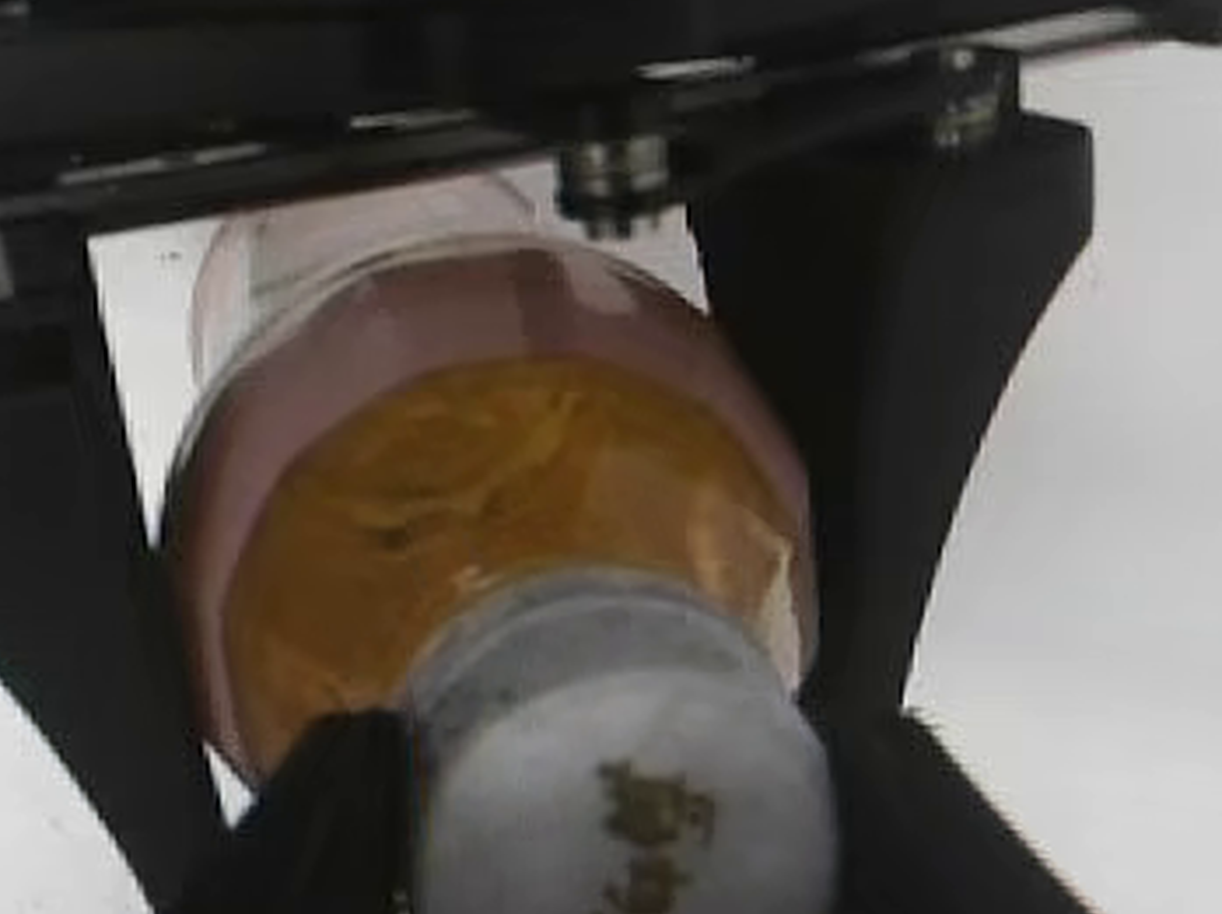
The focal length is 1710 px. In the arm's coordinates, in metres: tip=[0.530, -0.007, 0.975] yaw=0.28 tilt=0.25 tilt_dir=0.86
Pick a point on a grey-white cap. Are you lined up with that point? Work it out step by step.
Grey-white cap: at (621, 863)
Where the gripper would land: (621, 855)
Gap right in the picture ≈ -0.003 m
Gap up in the picture ≈ 0.007 m
Picture right, in the arm's axes = (cos(yaw), sin(yaw)) = (cos(0.28), sin(0.28)) = (0.961, 0.276)
Picture up, in the arm's axes = (-sin(yaw), cos(yaw)) = (-0.276, 0.961)
Move = gap right · picture right + gap up · picture up = -0.003 · (0.961, 0.276) + 0.007 · (-0.276, 0.961) = (-0.005, 0.006) m
Goal = tip + move = (0.530, -0.007) + (-0.005, 0.006) = (0.525, -0.001) m
Distance to move = √((-0.005)² + 0.006²) = 0.008 m
Lined up (within 0.02 m)? 0.008 < 0.02, so yes
